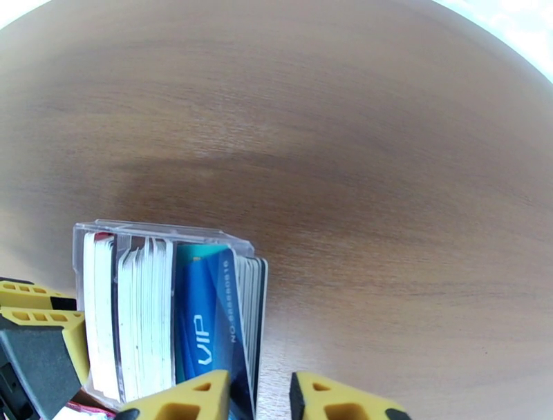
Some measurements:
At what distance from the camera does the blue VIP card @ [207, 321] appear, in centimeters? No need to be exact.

Approximately 10 centimeters

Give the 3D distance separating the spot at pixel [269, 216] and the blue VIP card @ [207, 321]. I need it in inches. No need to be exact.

Approximately 3 inches

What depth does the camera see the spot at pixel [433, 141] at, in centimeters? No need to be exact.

Approximately 17 centimeters

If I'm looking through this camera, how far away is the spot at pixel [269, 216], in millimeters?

Approximately 174 millimeters

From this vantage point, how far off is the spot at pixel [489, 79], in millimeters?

Approximately 173 millimeters

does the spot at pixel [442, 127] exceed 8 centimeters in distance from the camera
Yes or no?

Yes

